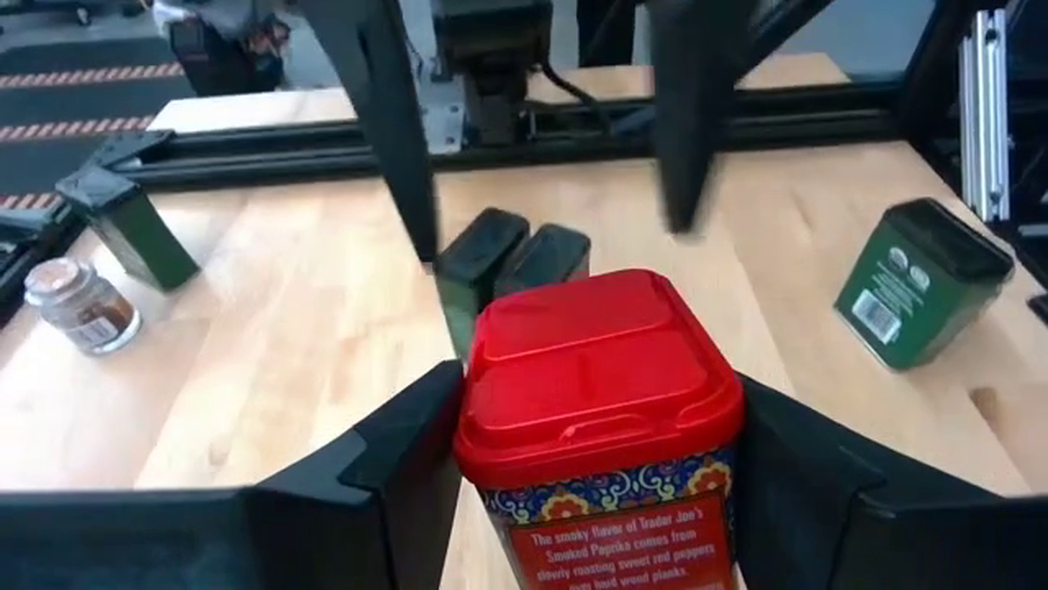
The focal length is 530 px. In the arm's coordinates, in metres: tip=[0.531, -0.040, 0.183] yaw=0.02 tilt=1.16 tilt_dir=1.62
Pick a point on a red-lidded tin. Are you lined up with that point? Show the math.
Red-lidded tin: at (598, 435)
Spot straight below the gripper: (577, 393)
Error right in the picture: about 0.002 m
Error up in the picture: about -0.023 m
Picture right, in the arm's axes = (cos(yaw), sin(yaw)) = (cos(0.02), sin(0.02)) = (1.000, 0.020)
Picture up, in the arm's axes = (-sin(yaw), cos(yaw)) = (-0.020, 1.000)
Move = error right * picture right + error up * picture up = 0.002 * (1.000, 0.020) + (-0.023) * (-0.020, 1.000) = (0.002, -0.023) m
Goal = tip + move = (0.531, -0.040) + (0.002, -0.023) = (0.533, -0.063) m
Length of the move = sqrt(0.002^2 + (-0.023)^2) = 0.023 m
Lined up (within 0.02 m)? 0.023 >= 0.02, so no
